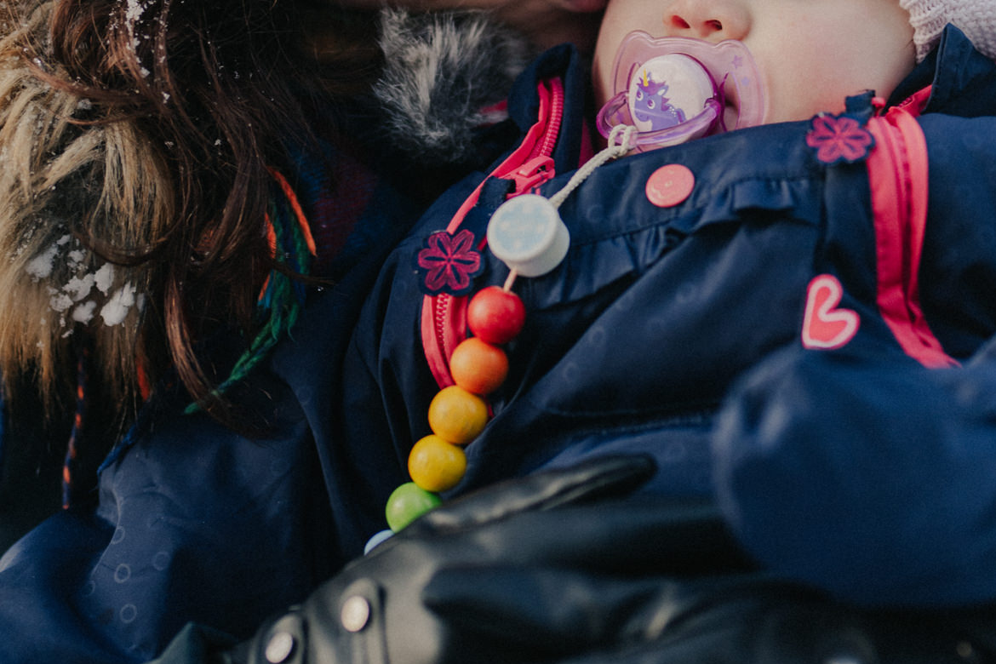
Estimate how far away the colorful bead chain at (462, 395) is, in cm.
56.9
